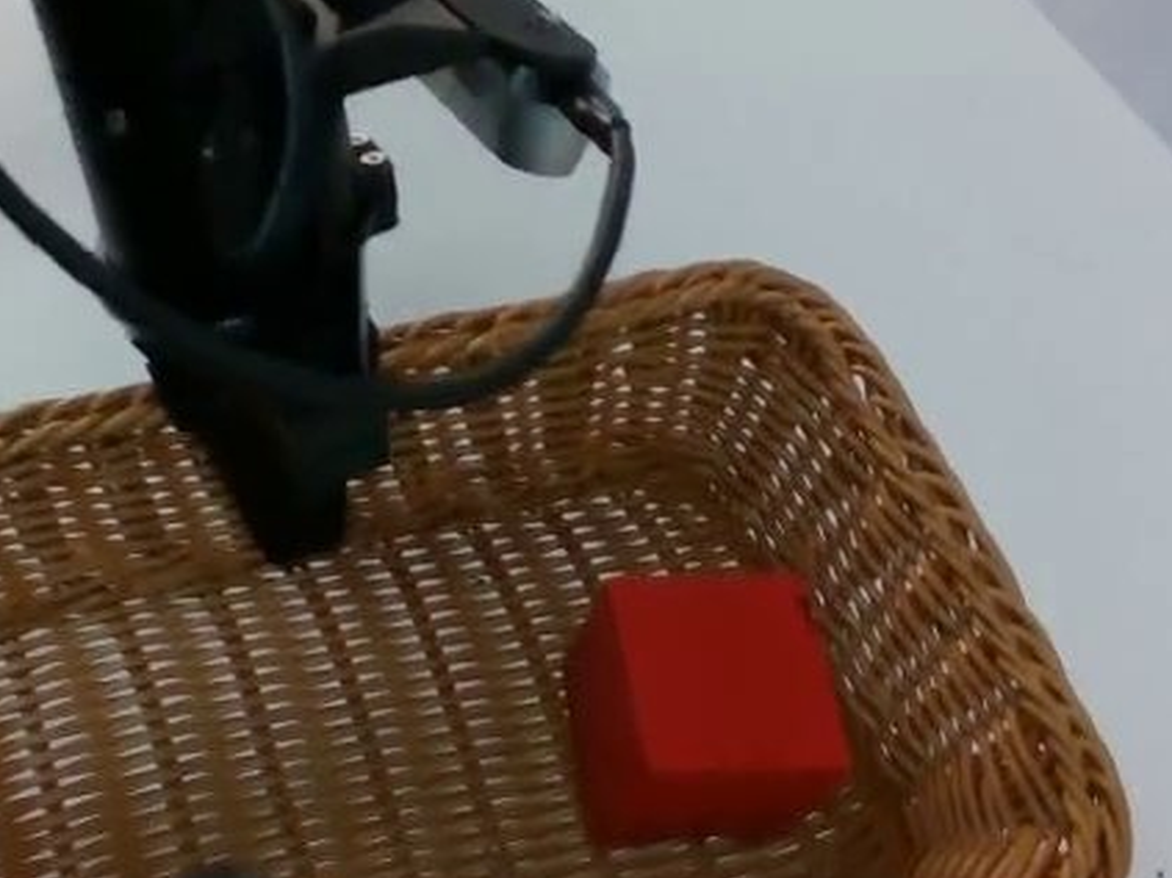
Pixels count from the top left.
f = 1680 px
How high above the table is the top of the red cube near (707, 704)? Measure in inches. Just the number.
2.9
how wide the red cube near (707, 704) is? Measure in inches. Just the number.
3.0
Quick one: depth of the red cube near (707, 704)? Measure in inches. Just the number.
18.0
